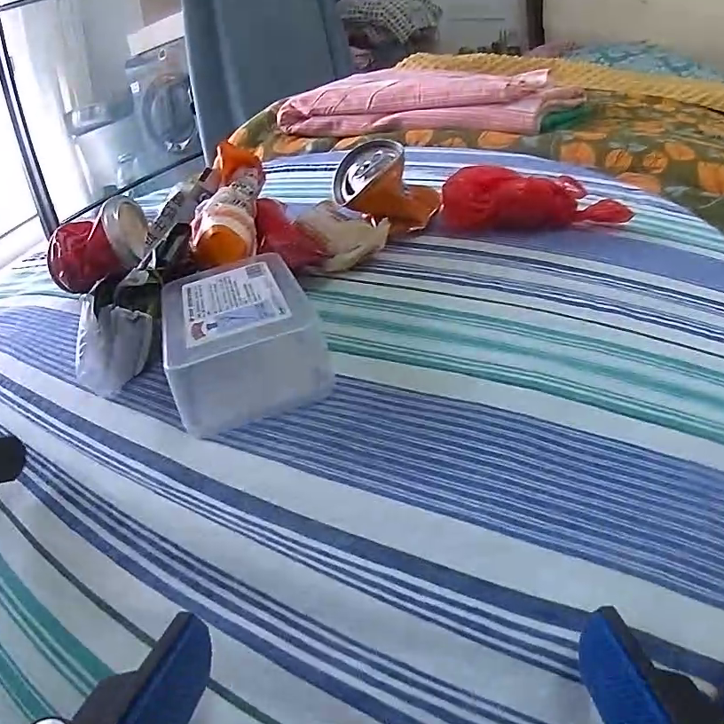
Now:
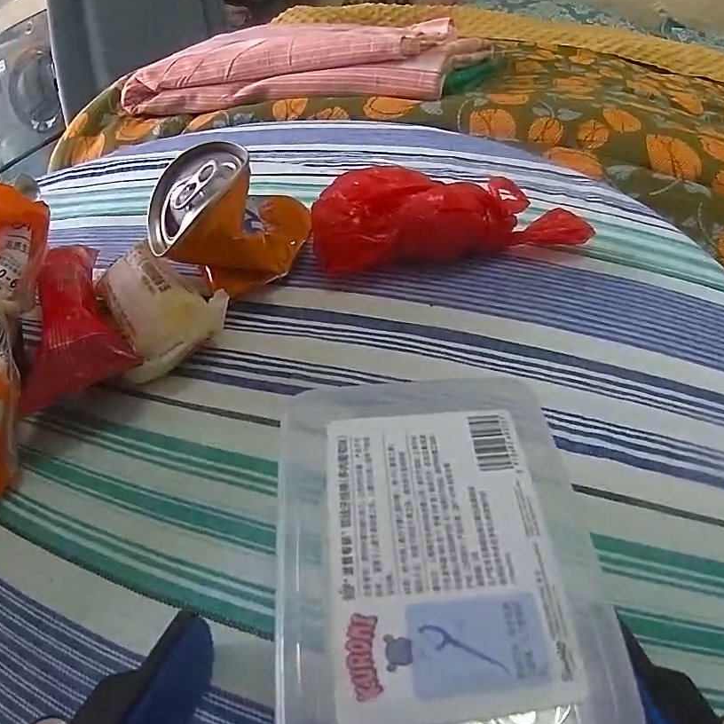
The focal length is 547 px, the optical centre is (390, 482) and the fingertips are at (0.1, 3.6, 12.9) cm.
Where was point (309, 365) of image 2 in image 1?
[437, 268]
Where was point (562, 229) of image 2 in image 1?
[609, 211]
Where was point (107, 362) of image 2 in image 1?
[309, 255]
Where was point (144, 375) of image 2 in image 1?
[331, 266]
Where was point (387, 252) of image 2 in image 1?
[489, 217]
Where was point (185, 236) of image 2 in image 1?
[361, 193]
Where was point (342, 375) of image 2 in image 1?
[459, 273]
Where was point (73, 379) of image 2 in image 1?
[287, 261]
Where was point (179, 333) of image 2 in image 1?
[358, 241]
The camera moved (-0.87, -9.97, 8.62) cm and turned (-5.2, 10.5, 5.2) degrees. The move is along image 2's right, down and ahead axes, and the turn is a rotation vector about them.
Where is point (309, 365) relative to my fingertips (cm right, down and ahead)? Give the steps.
Match in image 1: (437, 268)
Lens distortion: too large to triangulate
Depth by eye ~ 17.8 cm
Right of the camera = (x - centre x) * depth / focal length = (309 - 390) * 17.8 / 547 = -2.6 cm
Down from the camera = (y - centre y) * depth / focal length = (365 - 482) * 17.8 / 547 = -3.8 cm
Offset = (right, down, depth) - fingertips = (-2.6, -3.8, 17.8) - (0.1, 3.6, 12.9) = (-2.7, -7.4, 4.9) cm
Between the fingers? no
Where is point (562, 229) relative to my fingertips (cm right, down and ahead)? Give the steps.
Match in image 1: (609, 211)
Lens distortion: too large to triangulate
Depth by eye ~ 21.9 cm
Right of the camera ~ 7.7 cm
Down from the camera ~ -11.4 cm
Offset = (right, down, depth) - fingertips = (7.7, -11.4, 21.9) - (0.1, 3.6, 12.9) = (7.6, -15.0, 9.0) cm
Between the fingers? no
